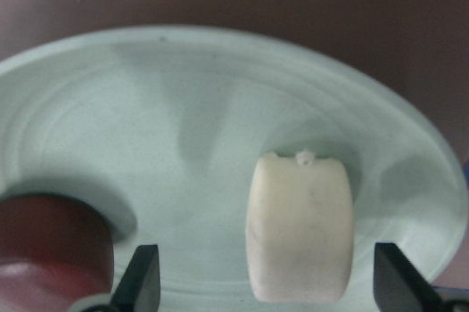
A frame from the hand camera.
### How far left or right should I steer the arm to line up with the cream bun at (300, 225) in inches?
right: 0.4 inches

### What lateral and vertical jog brings the TCP onto the line toward the brown bun at (44, 251) in inches?
left: 3.3 inches, up: 0.2 inches

### What vertical correction in the tool frame aligns the tool tip with the cream bun at (300, 225) in inches?
up: 0.9 inches

